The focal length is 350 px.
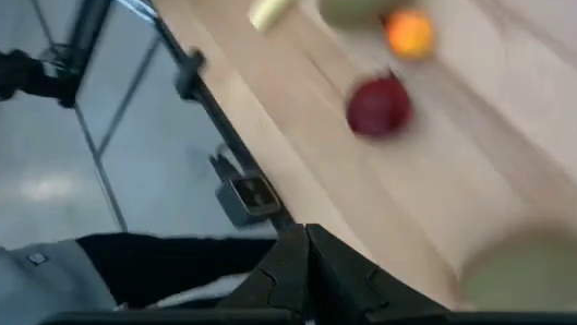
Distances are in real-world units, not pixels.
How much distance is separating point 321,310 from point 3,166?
4.599 metres

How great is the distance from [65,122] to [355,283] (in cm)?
310.7

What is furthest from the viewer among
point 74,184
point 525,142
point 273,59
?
point 74,184

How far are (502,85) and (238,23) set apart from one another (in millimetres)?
262

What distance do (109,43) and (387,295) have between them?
2.578 meters

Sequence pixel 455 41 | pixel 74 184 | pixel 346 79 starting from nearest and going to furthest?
pixel 455 41
pixel 346 79
pixel 74 184

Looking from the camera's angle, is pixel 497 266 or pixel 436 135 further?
pixel 436 135

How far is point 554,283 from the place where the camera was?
0.220 m

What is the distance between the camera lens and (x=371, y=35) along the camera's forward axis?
0.296m

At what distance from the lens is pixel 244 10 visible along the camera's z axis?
380 millimetres

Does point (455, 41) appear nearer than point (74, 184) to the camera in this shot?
Yes

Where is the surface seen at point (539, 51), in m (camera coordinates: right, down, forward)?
(0.155, -0.068, 0.229)

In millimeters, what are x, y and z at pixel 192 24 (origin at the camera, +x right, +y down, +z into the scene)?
(-118, -168, 431)

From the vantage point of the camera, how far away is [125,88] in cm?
210.0

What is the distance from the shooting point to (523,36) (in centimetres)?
23.4

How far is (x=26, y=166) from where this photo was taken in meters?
3.166

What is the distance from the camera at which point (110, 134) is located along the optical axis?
2.225 metres

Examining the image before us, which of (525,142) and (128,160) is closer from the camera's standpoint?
(525,142)

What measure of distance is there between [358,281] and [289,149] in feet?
0.919

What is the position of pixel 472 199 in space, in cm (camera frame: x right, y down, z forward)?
(12.7, 2.6, 25.0)

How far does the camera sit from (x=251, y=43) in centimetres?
37.4

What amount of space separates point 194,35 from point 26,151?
141.43 inches

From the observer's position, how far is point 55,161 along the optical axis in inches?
109.01
